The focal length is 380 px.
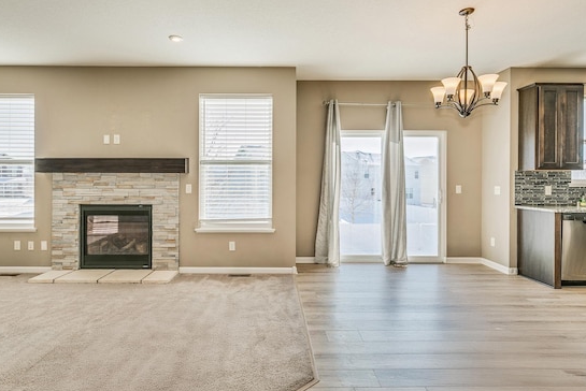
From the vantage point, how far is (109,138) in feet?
16.6

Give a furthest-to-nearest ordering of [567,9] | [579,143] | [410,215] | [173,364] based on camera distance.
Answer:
1. [410,215]
2. [579,143]
3. [567,9]
4. [173,364]

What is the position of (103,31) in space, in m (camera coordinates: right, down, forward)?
(-1.97, -1.70, 3.83)

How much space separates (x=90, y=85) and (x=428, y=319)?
4994 millimetres

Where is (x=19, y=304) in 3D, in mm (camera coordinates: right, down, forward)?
(-2753, 1099, 3763)

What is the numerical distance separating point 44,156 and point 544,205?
682 cm

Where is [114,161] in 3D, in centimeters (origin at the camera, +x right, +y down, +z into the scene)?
(-235, -45, 490)

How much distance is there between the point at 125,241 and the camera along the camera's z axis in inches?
202

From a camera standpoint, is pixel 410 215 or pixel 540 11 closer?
pixel 540 11

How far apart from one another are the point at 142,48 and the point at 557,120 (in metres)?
5.22

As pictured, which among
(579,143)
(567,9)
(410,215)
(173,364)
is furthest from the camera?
(410,215)

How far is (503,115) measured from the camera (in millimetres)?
5386

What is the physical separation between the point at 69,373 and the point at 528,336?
3.39 metres

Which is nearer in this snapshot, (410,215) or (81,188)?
(81,188)

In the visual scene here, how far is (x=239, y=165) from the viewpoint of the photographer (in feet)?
17.1

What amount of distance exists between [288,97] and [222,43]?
1.23 m

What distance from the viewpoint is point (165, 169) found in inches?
194

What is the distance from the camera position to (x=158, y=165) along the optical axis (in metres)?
4.93

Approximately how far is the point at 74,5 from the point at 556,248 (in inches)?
225

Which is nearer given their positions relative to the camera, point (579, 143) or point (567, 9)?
point (567, 9)

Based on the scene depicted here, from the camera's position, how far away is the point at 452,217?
5.97 metres

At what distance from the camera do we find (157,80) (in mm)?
5071

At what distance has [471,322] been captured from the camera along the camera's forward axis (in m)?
3.43
